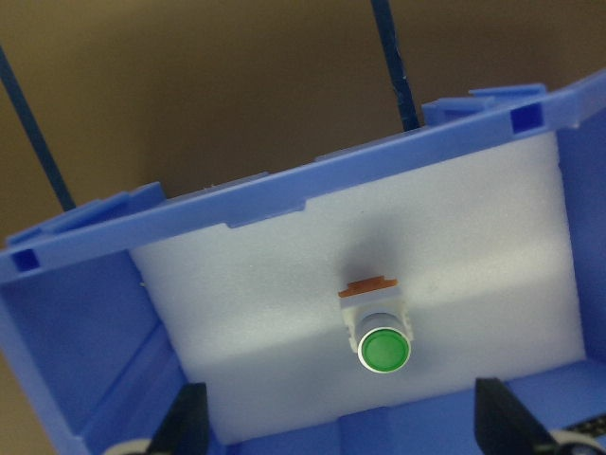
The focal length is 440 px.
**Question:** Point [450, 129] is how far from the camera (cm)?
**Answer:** 15.2

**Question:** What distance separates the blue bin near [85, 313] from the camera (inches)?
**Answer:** 9.4

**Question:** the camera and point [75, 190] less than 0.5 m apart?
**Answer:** yes

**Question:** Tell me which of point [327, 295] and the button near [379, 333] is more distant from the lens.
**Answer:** point [327, 295]

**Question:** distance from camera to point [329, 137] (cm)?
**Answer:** 28.1

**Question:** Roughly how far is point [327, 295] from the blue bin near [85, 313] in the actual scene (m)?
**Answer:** 0.148

